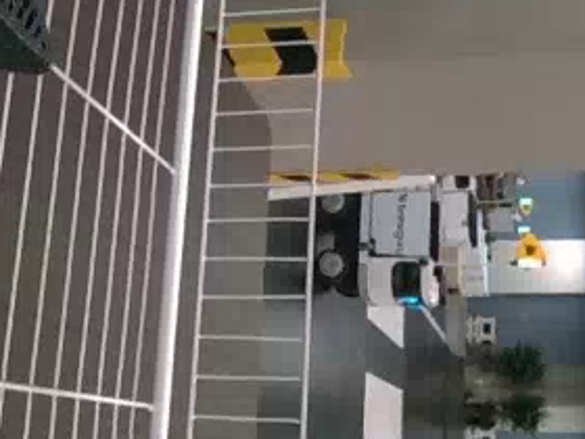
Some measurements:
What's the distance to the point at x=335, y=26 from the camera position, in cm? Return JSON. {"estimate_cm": 174.1}
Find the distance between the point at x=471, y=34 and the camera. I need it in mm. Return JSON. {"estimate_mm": 1671}
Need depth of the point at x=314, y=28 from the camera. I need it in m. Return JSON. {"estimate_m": 1.756}
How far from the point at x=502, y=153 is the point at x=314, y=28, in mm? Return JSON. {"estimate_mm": 715}
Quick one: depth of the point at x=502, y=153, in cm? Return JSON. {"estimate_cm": 219.4}
